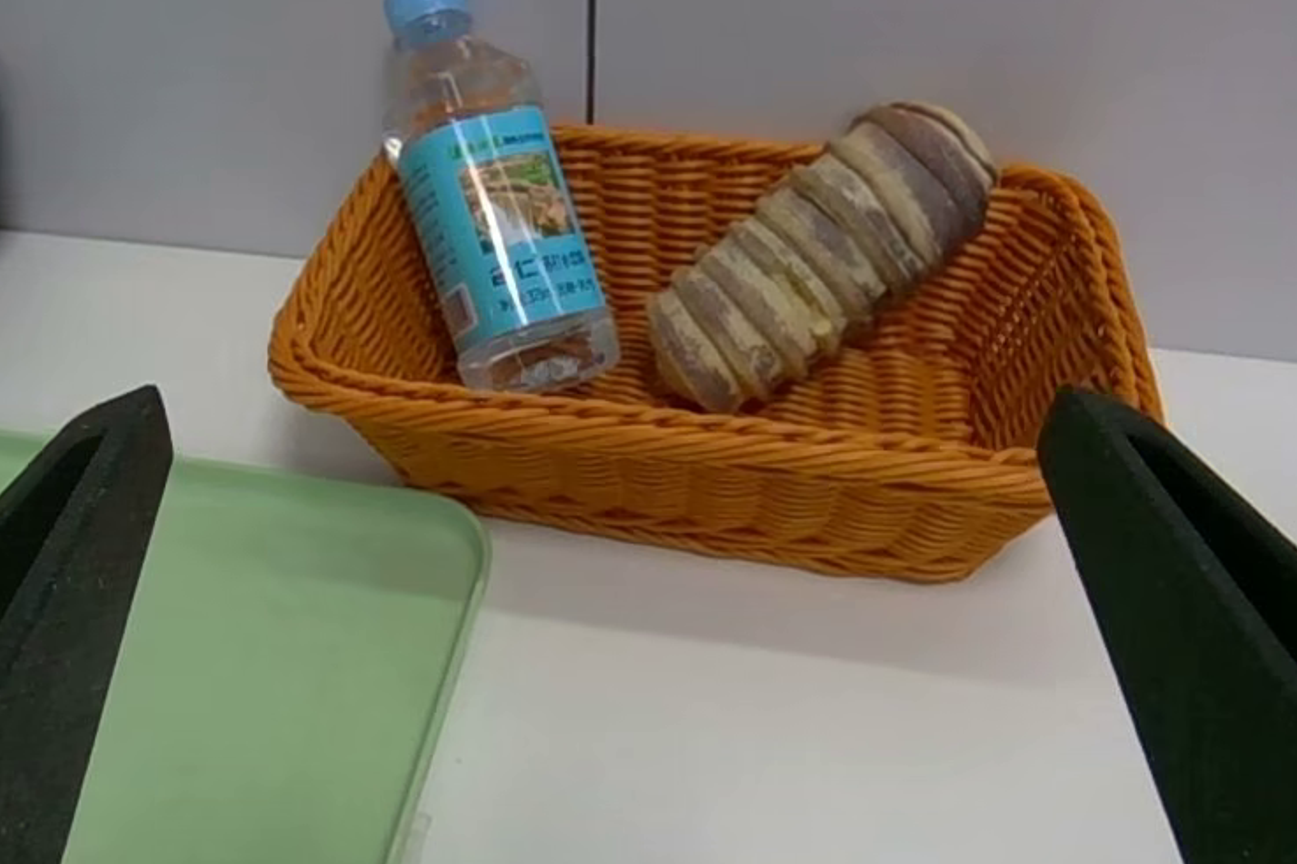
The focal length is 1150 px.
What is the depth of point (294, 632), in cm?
41.4
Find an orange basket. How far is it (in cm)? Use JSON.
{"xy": [871, 475], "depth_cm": 34.7}
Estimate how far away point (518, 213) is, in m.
0.435
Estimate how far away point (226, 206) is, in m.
0.582
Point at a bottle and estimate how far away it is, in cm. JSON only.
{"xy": [465, 124], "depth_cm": 43.5}
